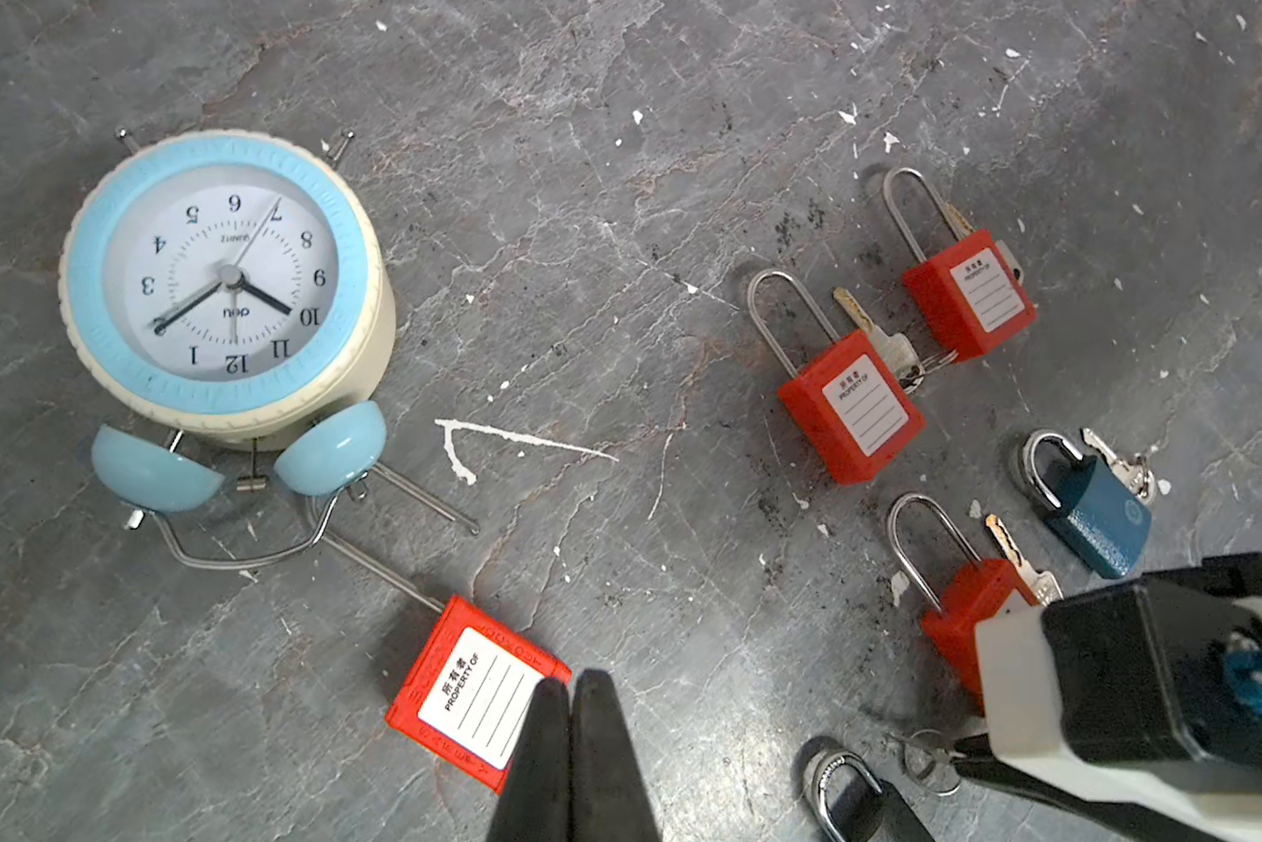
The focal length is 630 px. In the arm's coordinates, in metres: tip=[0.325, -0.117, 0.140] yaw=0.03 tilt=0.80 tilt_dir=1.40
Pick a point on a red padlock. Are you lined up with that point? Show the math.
Red padlock: pixel (474, 695)
Spot straight below the gripper: (495, 649)
Gap right in the picture ≈ -0.005 m
Gap up in the picture ≈ -0.012 m
Picture right, in the arm's axes = (cos(yaw), sin(yaw)) = (cos(0.03), sin(0.03)) = (1.000, 0.030)
Picture up, in the arm's axes = (-sin(yaw), cos(yaw)) = (-0.030, 1.000)
Move = gap right * picture right + gap up * picture up = -0.005 * (1.000, 0.030) + (-0.012) * (-0.030, 1.000) = (-0.005, -0.012) m
Goal = tip + move = (0.325, -0.117) + (-0.005, -0.012) = (0.320, -0.129) m
Length of the move = sqrt((-0.005)^2 + (-0.012)^2) = 0.013 m
Lined up (within 0.02 m)? 0.013 < 0.02, so yes
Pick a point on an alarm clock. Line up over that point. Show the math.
Alarm clock: pixel (226, 289)
Spot straight below the gripper: (495, 649)
Gap right in the picture ≈ -0.081 m
Gap up in the picture ≈ 0.092 m
Picture right, in the arm's axes = (cos(yaw), sin(yaw)) = (cos(0.03), sin(0.03)) = (1.000, 0.030)
Picture up, in the arm's axes = (-sin(yaw), cos(yaw)) = (-0.030, 1.000)
Move = gap right * picture right + gap up * picture up = -0.081 * (1.000, 0.030) + 0.092 * (-0.030, 1.000) = (-0.084, 0.090) m
Goal = tip + move = (0.325, -0.117) + (-0.084, 0.090) = (0.241, -0.027) m
Length of the move = sqrt((-0.084)^2 + 0.090^2) = 0.123 m
Lined up before moving (within 0.02 m)? 0.123 >= 0.02, so no
